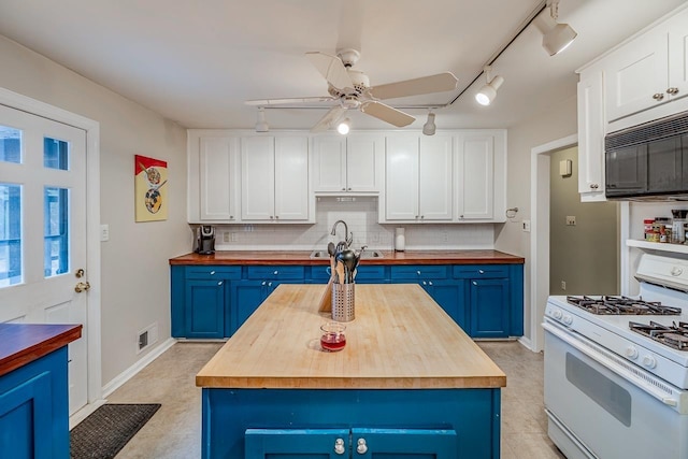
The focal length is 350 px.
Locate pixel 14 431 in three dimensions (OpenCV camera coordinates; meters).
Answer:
(-1.13, 0.70, 1.19)

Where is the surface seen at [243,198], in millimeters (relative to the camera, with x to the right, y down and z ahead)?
(-1149, -356, 3959)

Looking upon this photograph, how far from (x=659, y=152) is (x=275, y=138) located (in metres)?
3.30

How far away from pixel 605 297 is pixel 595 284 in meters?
2.46

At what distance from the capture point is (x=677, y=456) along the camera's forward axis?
125 centimetres

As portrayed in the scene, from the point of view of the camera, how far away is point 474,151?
12.9 ft

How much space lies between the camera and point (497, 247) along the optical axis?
4215mm

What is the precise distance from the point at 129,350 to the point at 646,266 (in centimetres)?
378

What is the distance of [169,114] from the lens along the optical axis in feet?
11.0

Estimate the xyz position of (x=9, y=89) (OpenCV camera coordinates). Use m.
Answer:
(-1.84, -0.77, 1.91)

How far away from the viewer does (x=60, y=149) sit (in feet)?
7.47

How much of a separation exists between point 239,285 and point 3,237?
6.44ft

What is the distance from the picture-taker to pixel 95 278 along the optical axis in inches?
99.7

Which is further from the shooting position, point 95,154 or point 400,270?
point 400,270

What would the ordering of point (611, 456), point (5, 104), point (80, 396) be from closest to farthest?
point (611, 456), point (5, 104), point (80, 396)

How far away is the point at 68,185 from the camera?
232 cm

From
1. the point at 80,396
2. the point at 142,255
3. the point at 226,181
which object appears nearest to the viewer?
the point at 80,396

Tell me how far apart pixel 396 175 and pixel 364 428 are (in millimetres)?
3136

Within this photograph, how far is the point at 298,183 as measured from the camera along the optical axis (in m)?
3.95

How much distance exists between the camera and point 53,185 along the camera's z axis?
2.20m

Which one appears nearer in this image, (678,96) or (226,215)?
(678,96)

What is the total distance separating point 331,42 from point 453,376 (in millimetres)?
1793
